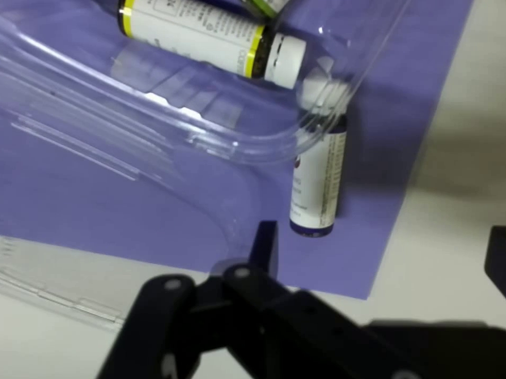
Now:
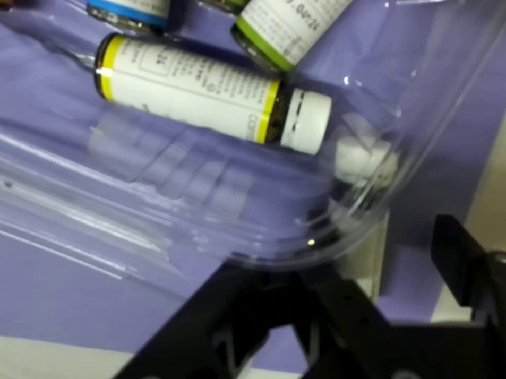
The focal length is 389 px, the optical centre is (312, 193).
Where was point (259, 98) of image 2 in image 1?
[247, 37]
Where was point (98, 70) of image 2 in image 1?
[121, 10]
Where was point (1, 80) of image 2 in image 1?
[39, 17]
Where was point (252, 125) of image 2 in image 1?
[241, 59]
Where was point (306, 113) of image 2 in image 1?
[284, 51]
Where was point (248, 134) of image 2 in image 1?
[238, 67]
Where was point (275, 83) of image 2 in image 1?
[261, 26]
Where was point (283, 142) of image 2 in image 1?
[266, 77]
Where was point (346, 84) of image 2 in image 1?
[321, 33]
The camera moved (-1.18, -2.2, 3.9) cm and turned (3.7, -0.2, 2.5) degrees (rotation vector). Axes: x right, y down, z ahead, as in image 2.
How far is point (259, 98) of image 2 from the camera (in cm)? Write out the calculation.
Match in image 1: (247, 37)
Lens distortion: small
Corrected for the turn = (247, 37) rotated by (-3.7, 0.2, -2.5) degrees = (244, 68)
Disparity in y = 68 - 98 = -30 px
Pixels from centre = 68 - 193 = -125 px
Depth = (focal length * move down - pixels from centre * move ahead) / disparity = (389 * (-2.2) - (-125) * 3.9) / (-30) = (-855.8 - (-487.5)) / (-30) = -368.3 / (-30) = 12.3 cm
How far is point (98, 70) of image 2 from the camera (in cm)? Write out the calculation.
Match in image 1: (121, 10)
Lens distortion: small
Corrected for the turn = (121, 10) rotated by (-3.7, 0.2, -2.5) degrees = (121, 48)
Disparity in x = 121 - 98 = 23 px
Pixels from centre = 121 - 312 = -191 px
Depth = (focal length * move right - pixels from centre * move ahead) / disparity = (389 * (-1.18) - (-191) * 3.9) / 23 = (-459.02 - (-744.9)) / 23 = 285.88 / 23 = 12.4 cm
